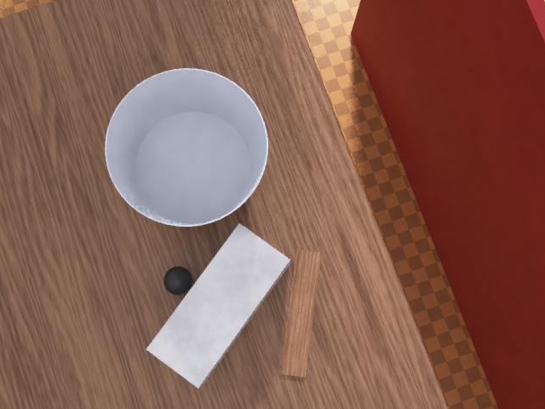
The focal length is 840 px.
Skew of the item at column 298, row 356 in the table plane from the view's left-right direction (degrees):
82
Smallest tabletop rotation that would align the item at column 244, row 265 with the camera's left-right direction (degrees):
54
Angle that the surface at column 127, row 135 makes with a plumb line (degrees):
11
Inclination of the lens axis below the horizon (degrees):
79
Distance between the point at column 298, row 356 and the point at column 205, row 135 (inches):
13
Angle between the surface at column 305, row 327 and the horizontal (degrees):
0
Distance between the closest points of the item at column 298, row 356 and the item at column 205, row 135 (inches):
4
